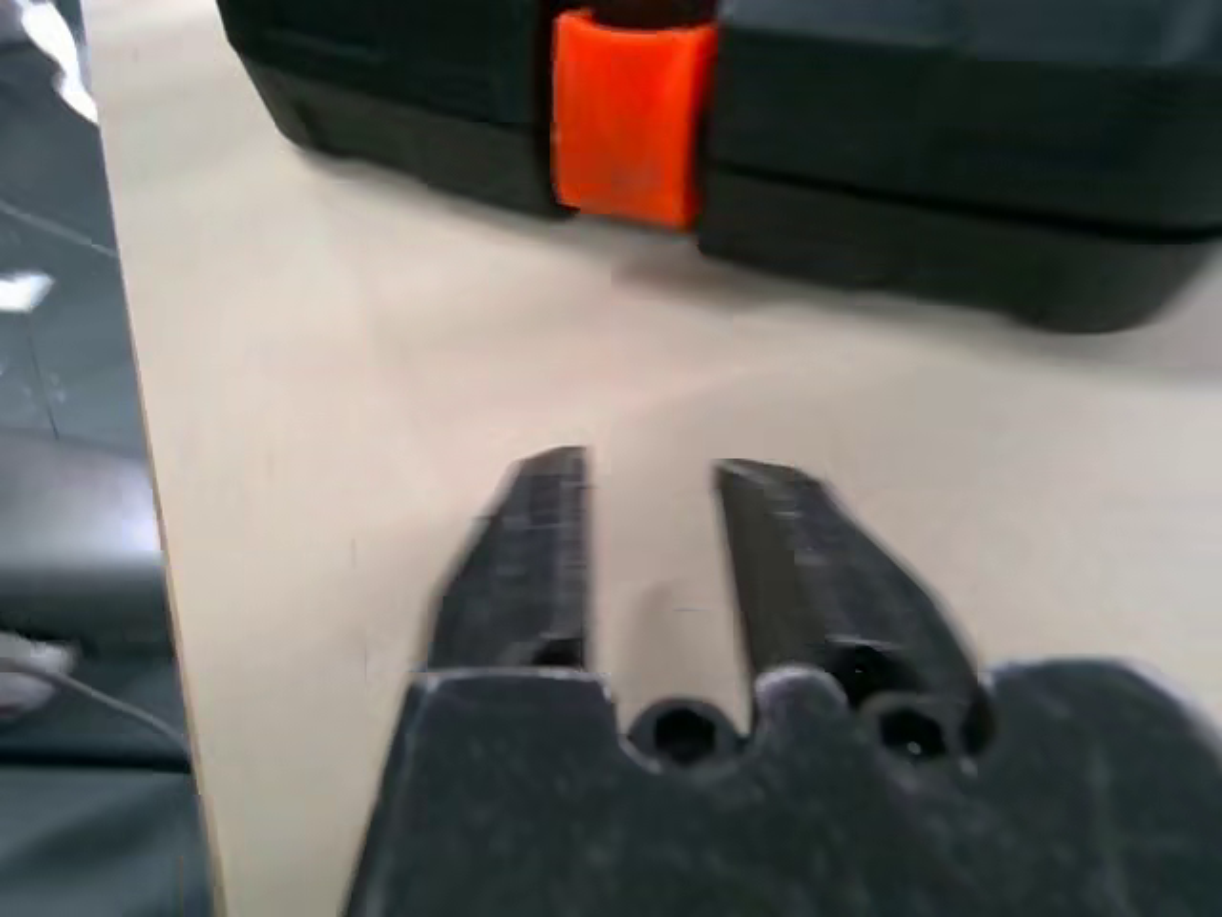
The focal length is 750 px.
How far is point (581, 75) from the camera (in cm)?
14.7
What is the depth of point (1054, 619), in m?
0.120
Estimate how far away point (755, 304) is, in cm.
17.5
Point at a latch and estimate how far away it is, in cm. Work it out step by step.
Pixel: (631, 117)
Endpoints: (553, 115), (698, 127)
Span in the image = √((698 − 553)² + (127 − 115)²) = 145 px
Physical span ≈ 3.1 cm
Distance from the camera = focal length × physical span / span in the image = 750 × 3.1 / 145 = 16.0 cm
